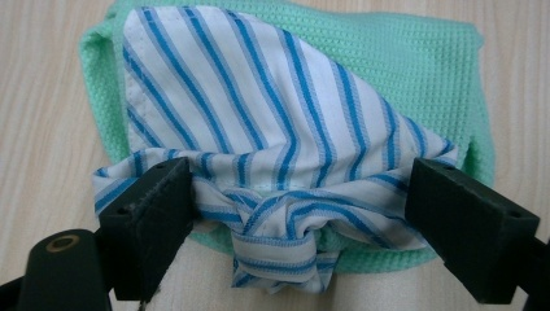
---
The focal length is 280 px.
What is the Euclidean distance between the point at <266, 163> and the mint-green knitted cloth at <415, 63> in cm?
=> 7.9cm.
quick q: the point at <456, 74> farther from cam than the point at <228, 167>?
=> Yes.
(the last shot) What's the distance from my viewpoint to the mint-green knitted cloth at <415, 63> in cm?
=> 11.7cm.
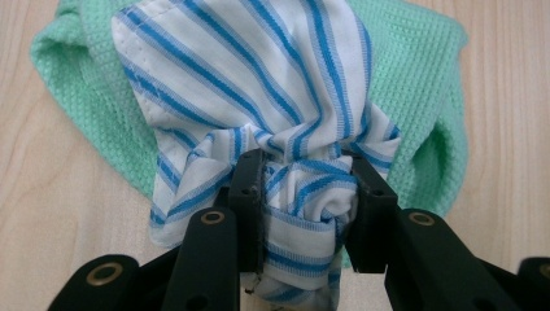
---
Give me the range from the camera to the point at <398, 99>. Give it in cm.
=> 10.1cm.
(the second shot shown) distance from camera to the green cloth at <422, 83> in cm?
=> 10.0cm.
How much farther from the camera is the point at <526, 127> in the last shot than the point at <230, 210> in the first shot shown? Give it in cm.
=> 3.7cm.
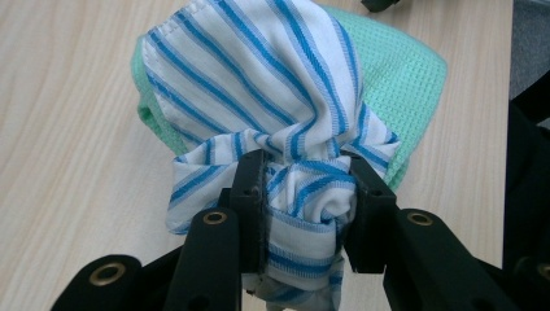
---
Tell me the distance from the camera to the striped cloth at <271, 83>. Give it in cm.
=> 9.7cm.
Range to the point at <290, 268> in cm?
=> 8.2cm.
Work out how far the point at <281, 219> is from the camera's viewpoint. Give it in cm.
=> 8.2cm.
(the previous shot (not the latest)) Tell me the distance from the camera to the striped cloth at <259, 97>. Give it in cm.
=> 9.3cm.
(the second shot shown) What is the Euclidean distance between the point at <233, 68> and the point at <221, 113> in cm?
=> 1.5cm.
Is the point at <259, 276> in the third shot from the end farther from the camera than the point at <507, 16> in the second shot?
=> No.
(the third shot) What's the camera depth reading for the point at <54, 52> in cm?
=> 21.2cm.
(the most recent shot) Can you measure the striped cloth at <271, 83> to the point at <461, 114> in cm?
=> 19.6cm.
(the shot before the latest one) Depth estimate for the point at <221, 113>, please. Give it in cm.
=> 9.3cm.
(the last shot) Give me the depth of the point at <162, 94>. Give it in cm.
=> 11.1cm.
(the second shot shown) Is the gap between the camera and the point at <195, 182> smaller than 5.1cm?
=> No.
